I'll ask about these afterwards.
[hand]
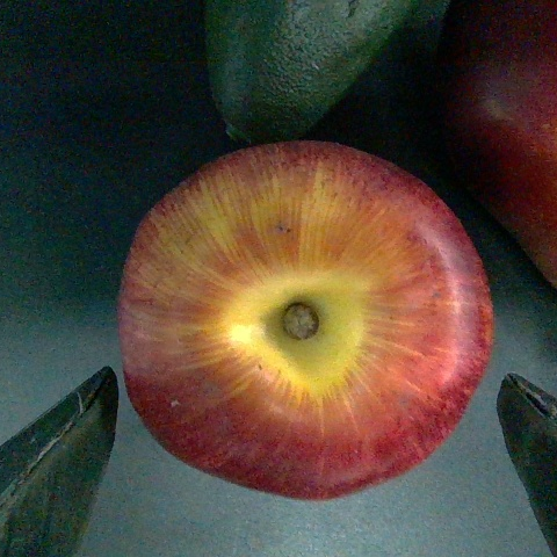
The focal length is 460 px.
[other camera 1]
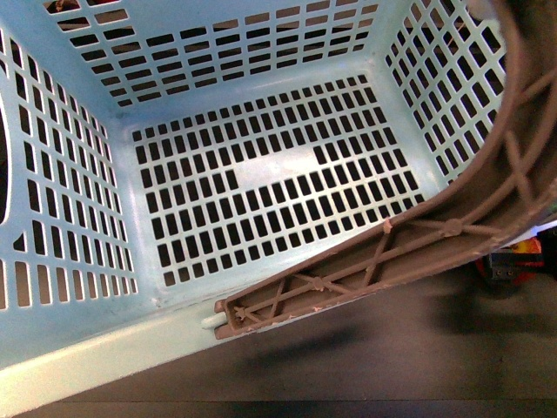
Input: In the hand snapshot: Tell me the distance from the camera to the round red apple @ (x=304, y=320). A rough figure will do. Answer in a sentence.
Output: The round red apple @ (x=304, y=320) sits 8 centimetres from the camera.
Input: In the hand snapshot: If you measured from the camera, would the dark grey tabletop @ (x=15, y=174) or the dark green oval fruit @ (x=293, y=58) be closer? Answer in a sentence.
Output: Depth-wise, of the dark grey tabletop @ (x=15, y=174) and the dark green oval fruit @ (x=293, y=58), the nearer is the dark green oval fruit.
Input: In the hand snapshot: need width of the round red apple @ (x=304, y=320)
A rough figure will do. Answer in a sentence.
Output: A grasp on the round red apple @ (x=304, y=320) requires a jaw opening of about 7 centimetres.
